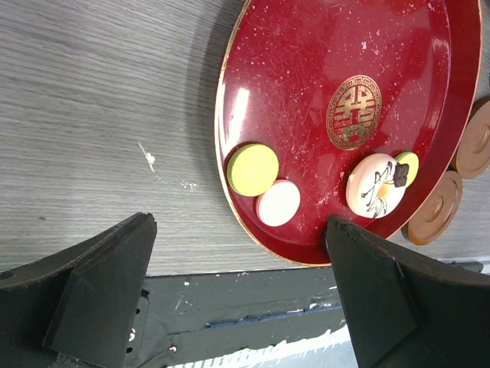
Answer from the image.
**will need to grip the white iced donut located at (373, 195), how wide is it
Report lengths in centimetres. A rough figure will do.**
roughly 5 cm

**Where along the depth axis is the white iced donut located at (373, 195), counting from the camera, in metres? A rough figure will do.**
roughly 0.29 m

